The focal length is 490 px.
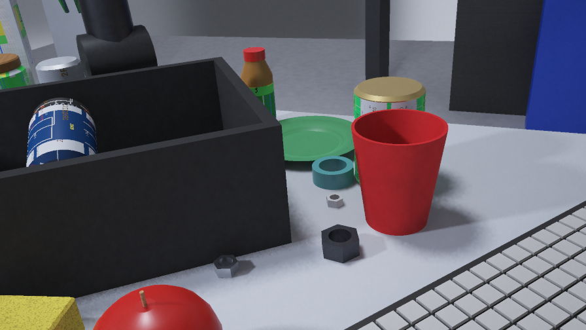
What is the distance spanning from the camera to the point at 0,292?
392 millimetres

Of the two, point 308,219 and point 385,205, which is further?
point 308,219

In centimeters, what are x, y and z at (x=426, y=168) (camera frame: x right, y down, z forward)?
(11.6, 0.3, 42.5)

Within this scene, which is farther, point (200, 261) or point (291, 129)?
point (291, 129)

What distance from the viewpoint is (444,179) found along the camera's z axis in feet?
1.810

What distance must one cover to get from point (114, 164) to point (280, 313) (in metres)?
0.172

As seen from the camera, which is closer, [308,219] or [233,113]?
[308,219]

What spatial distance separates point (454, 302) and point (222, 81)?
1.204ft

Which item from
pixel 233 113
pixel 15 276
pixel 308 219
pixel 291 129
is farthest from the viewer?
pixel 291 129

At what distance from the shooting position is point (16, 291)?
0.396m

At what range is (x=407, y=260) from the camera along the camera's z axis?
1.411 ft

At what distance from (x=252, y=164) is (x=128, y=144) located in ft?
0.907

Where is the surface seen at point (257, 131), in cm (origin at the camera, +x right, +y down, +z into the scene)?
(-2.9, -2.8, 40.6)

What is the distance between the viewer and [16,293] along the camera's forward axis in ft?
1.302

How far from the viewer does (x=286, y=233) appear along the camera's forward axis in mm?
458

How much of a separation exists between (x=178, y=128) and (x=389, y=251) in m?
0.332

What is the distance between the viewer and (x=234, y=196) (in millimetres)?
424

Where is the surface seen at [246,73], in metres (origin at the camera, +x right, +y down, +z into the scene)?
(-0.064, -0.126, 0.676)

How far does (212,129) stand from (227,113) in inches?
2.71

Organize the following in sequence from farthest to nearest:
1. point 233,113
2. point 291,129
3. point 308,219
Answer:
point 291,129 → point 233,113 → point 308,219

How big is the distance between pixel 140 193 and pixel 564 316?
32.5 cm

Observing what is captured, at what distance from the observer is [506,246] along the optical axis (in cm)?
41.5

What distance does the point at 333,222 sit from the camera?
0.490 meters
